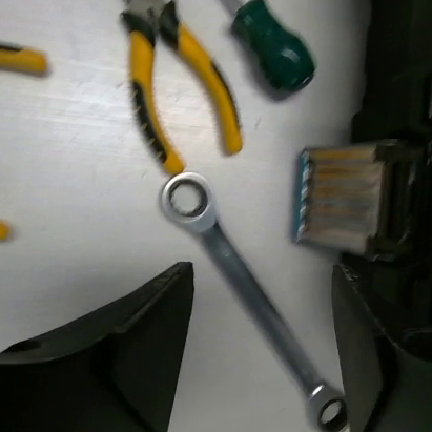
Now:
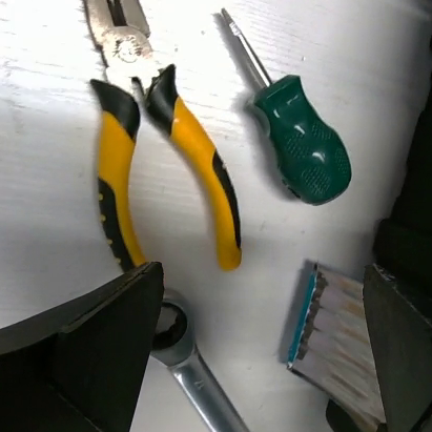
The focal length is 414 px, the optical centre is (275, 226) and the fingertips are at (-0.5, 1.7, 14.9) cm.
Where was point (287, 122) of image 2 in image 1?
[260, 29]
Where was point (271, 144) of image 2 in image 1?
[252, 50]
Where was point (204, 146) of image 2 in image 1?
[203, 53]
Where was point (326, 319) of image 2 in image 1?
[319, 190]
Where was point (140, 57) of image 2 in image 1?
out of view
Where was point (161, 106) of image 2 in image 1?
[169, 28]
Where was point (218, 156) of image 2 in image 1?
[214, 61]
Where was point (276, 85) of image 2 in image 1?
[250, 3]
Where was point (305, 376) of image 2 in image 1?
[310, 242]
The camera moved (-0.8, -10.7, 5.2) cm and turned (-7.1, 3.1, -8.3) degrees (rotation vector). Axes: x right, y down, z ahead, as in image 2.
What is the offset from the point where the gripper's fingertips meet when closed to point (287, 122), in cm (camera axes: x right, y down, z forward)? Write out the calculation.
Same point in image 1: (260, 29)
Lens distortion: small
Corrected for the turn = (260, 29) rotated by (7.1, -3.1, 8.3) degrees = (270, -40)
Shift in y = -40 - 122 = -162 px
Pixels from centre = -40 - 226 = -266 px
Depth = (focal length * move down - pixels from centre * move ahead) / shift = (414 * (-10.7) - (-266) * 5.2) / (-162) = (-4429.8 - (-1383.2)) / (-162) = -3046.6 / (-162) = 18.8 cm
Right of the camera = (x - centre x) * depth / focal length = (287 - 275) * 18.8 / 414 = 0.5 cm
Down from the camera = (y - centre y) * depth / focal length = (122 - 226) * 18.8 / 414 = -4.7 cm
From the fingertips = (right, down, depth) - fingertips = (0.5, -4.7, 18.8) - (-0.5, 1.7, 14.9) = (1.0, -6.4, 3.9) cm
Is that point where the fingertips would close? no
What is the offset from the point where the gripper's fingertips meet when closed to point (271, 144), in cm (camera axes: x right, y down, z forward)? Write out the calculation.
Same point in image 1: (252, 50)
Lens distortion: small
Corrected for the turn = (252, 50) rotated by (7.1, -3.1, 8.3) degrees = (259, -18)
Shift in y = -18 - 144 = -162 px
Pixels from centre = -18 - 226 = -244 px
Depth = (focal length * move down - pixels from centre * move ahead) / shift = (414 * (-10.7) - (-244) * 5.2) / (-162) = (-4429.8 - (-1268.8)) / (-162) = -3161 / (-162) = 19.5 cm
Right of the camera = (x - centre x) * depth / focal length = (271 - 275) * 19.5 / 414 = -0.2 cm
Down from the camera = (y - centre y) * depth / focal length = (144 - 226) * 19.5 / 414 = -3.9 cm
From the fingertips = (right, down, depth) - fingertips = (-0.2, -3.9, 19.5) - (-0.5, 1.7, 14.9) = (0.3, -5.6, 4.6) cm
Is that point where the fingertips would close? no
